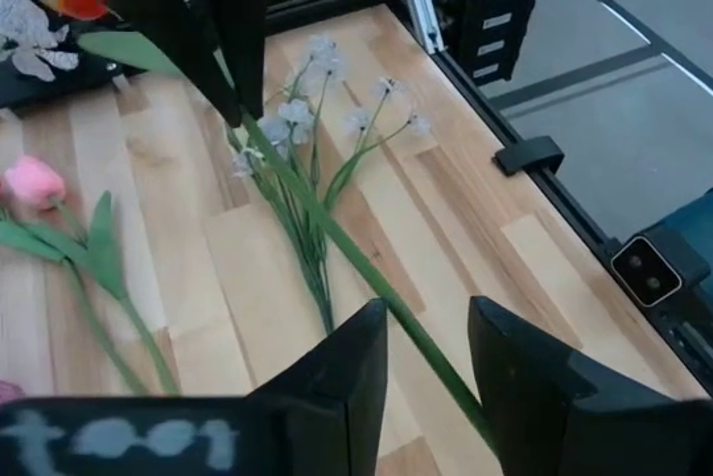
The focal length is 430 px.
If the items were listed from top to bottom as they appear in the image, would the thin green flower stem located at 134,382 come after the long leaf located at 1,232?
A. yes
B. no

A.

An arm moving in from the image's left side grabs the first object it reaches horizontally. Which is it, the thin green flower stem located at 134,382 or the long leaf located at 1,232?
A. the thin green flower stem
B. the long leaf

B.

Pushed sideways the short way to the frame's border, which border does the thin green flower stem located at 134,382 hit, right or left?
A. left
B. right

A.

